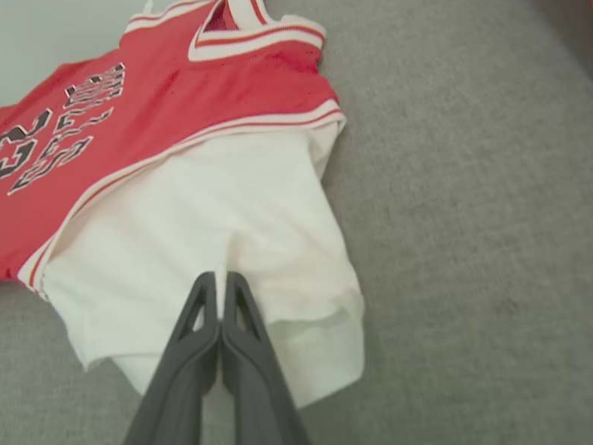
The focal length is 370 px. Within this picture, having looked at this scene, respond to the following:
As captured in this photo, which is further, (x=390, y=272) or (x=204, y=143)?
(x=204, y=143)

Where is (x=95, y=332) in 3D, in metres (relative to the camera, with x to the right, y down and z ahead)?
(-0.075, 0.042, 0.129)

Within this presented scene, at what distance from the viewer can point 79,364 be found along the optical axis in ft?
0.475

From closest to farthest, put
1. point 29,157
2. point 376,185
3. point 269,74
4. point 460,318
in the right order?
point 460,318, point 376,185, point 269,74, point 29,157

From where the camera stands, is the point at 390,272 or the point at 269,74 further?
the point at 269,74

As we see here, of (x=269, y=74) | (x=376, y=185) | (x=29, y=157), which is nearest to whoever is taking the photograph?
(x=376, y=185)

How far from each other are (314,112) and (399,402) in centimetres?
11.5

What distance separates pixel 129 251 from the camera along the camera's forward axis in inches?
5.63

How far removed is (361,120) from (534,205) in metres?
0.072

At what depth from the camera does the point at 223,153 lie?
0.539 ft

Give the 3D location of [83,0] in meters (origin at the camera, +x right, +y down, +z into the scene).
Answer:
(-0.278, -0.296, 0.450)

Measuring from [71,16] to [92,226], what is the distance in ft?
1.530

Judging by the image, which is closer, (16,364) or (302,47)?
(16,364)

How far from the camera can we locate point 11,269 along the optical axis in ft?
0.562

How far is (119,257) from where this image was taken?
0.468ft

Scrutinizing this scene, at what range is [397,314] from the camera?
0.418 feet

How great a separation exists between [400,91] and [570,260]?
92 millimetres

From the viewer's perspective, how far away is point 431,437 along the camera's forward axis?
4.35 inches

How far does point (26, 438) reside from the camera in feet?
0.445

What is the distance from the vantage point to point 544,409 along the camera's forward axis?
0.109 meters

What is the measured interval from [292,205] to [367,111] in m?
0.064

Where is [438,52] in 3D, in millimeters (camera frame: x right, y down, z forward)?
(63, -77, 183)
